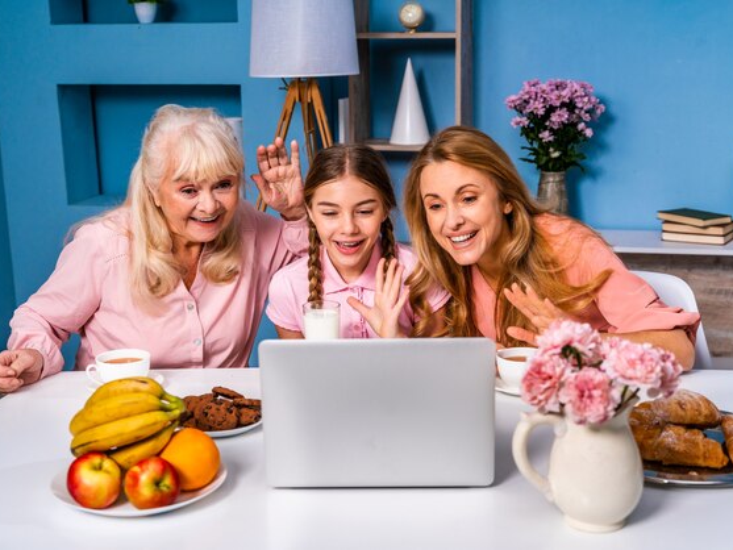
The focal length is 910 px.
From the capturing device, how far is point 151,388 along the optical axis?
1.26 meters

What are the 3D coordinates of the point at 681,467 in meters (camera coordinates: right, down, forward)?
(0.43, 0.26, 1.26)

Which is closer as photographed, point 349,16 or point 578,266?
point 578,266

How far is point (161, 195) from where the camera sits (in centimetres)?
198

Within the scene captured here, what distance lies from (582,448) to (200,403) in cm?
63

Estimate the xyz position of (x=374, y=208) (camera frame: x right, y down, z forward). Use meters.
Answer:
(0.02, -0.14, 1.97)

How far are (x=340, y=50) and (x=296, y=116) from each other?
0.50 m

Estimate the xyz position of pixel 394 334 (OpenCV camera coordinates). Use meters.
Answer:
(0.05, 0.11, 1.74)

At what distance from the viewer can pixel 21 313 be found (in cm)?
193

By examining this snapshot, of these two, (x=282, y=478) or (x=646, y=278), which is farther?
(x=646, y=278)

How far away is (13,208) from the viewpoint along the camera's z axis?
3639 mm

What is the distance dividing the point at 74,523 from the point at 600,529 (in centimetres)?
66

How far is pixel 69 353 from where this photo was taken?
12.3ft

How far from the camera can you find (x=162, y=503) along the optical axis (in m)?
1.17

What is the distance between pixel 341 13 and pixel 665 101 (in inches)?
50.0

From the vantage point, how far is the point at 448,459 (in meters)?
1.23

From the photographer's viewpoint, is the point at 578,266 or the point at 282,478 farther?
the point at 578,266

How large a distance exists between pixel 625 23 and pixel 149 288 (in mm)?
2164

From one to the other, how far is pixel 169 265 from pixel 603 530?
1.17m

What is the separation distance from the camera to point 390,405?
1.21 metres

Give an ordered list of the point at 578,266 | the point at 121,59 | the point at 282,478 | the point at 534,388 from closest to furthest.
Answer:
the point at 534,388 < the point at 282,478 < the point at 578,266 < the point at 121,59

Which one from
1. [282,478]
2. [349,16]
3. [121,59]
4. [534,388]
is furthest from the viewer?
[121,59]

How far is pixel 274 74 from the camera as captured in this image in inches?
114
